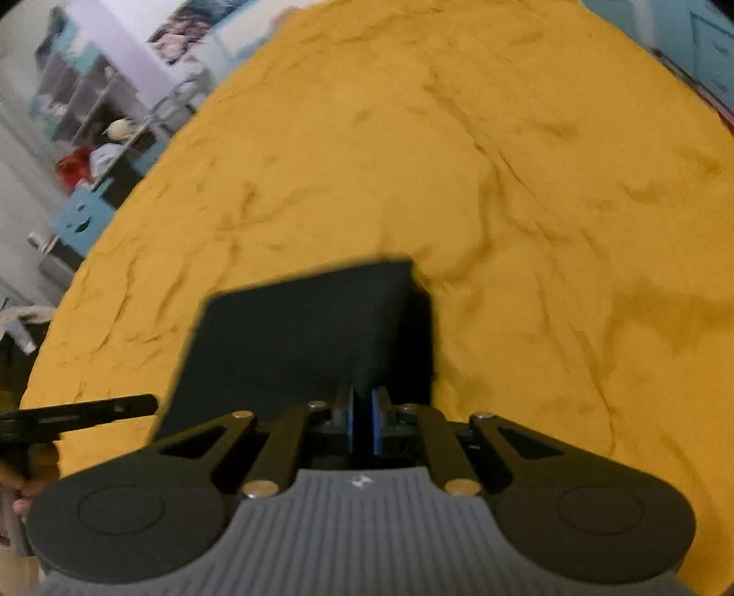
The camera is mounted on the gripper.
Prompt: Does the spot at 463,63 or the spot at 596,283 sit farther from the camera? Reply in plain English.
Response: Of the pair the spot at 463,63 and the spot at 596,283, the one farther out is the spot at 463,63.

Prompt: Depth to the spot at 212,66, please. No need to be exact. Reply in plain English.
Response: In camera coordinates, the spot at 212,66 has a depth of 159 cm.

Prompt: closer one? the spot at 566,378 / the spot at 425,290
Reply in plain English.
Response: Of the spot at 566,378 and the spot at 425,290, the camera is closer to the spot at 566,378.

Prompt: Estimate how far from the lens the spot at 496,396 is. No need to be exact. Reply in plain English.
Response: The range from the camera to the spot at 496,396 is 17 cm.

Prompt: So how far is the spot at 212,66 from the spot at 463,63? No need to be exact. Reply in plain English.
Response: The distance of the spot at 212,66 from the spot at 463,63 is about 192 cm.

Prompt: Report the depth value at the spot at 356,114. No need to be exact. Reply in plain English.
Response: The spot at 356,114 lies at roughly 48 cm from the camera.

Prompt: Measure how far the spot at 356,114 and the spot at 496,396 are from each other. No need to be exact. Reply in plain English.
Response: The estimated distance from the spot at 496,396 to the spot at 356,114 is 48 cm.

